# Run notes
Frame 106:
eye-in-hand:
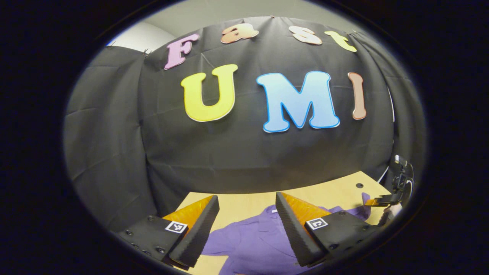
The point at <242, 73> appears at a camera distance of 593 mm.
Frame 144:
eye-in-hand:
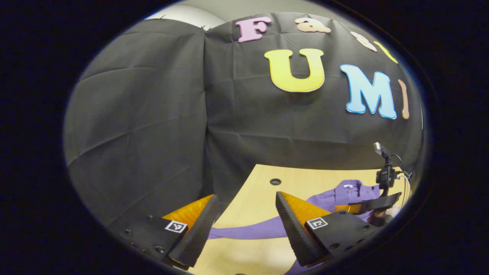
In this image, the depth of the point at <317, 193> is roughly 446 mm.
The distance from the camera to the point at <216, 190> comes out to 1224 mm.
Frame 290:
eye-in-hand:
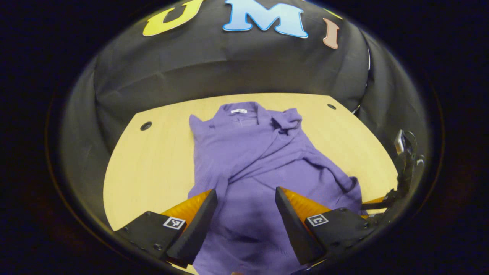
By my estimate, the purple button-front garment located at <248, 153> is 250 mm from the camera.
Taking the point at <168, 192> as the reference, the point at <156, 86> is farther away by 227 mm.
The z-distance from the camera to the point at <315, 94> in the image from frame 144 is 558 mm.
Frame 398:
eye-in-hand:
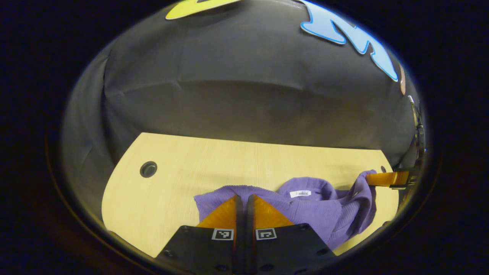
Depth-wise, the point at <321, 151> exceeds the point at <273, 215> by 270 mm.
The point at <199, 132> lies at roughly 382 mm from the camera.
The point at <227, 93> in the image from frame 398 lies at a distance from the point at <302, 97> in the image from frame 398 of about 193 mm.
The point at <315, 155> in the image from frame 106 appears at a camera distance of 589 mm.
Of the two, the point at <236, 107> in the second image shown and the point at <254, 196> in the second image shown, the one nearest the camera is the point at <254, 196> in the second image shown.
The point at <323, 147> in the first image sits 571 mm from the camera.
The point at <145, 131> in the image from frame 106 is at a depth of 753 mm.
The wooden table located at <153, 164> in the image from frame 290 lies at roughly 269 mm from the camera.
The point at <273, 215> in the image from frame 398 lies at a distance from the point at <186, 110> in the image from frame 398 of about 361 mm.
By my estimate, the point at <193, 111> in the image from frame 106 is 671 mm from the camera.
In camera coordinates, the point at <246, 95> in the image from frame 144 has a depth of 750 mm.
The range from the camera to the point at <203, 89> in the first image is 648 mm.
